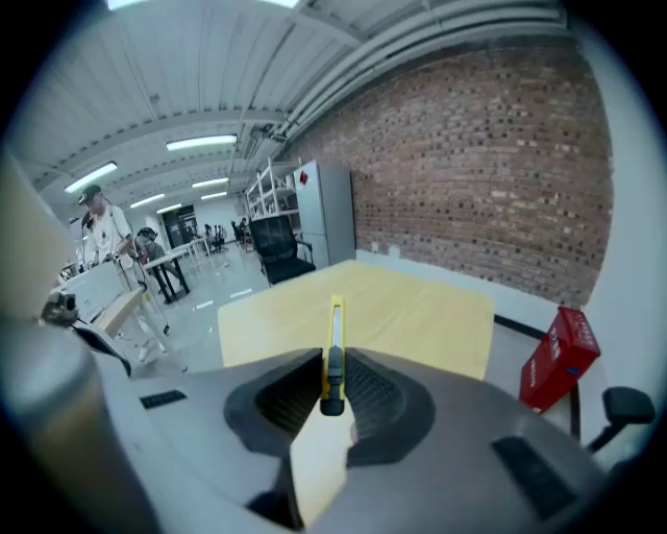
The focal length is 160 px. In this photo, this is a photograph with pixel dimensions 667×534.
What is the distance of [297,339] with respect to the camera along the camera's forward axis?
304 mm

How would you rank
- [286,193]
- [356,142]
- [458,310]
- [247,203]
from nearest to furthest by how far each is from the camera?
[458,310], [356,142], [286,193], [247,203]

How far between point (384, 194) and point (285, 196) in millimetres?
2523

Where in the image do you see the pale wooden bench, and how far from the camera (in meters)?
[417,307], 0.363 meters

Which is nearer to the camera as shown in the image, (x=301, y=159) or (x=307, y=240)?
(x=307, y=240)

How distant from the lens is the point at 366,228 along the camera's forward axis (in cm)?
201.8

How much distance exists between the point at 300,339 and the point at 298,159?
3354 millimetres

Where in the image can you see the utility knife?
(334, 339)

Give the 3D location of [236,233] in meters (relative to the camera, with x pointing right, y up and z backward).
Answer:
(-3.450, 1.268, -4.818)

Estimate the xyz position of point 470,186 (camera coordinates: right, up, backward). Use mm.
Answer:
(1098, 687, -968)

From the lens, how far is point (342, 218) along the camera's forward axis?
6.353 ft

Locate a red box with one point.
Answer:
(559, 361)

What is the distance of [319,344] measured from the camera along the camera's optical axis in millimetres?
287

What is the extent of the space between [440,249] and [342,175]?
140.2cm

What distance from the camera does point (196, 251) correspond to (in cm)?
464.8

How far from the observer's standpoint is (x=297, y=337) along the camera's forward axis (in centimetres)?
31.0

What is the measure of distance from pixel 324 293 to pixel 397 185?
1.544m

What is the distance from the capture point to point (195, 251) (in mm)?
4495

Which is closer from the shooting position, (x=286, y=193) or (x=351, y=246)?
(x=351, y=246)

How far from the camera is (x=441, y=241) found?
133.2cm
